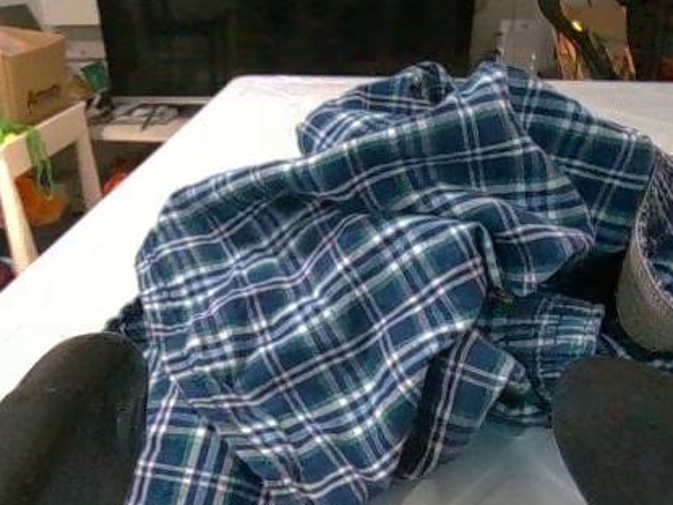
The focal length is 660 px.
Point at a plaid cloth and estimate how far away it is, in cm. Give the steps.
Position in the image: (367, 297)
Edges: (301, 158), (455, 453)
Span in the image = √((455 − 301)² + (453 − 158)²) = 333 px
Physical span ≈ 11.2 cm
Depth = focal length × physical span ÷ span in the image = 660 × 11.2 ÷ 333 = 22.2 cm
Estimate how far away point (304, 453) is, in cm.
20.8
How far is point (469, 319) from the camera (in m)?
0.209
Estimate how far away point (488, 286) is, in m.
0.224
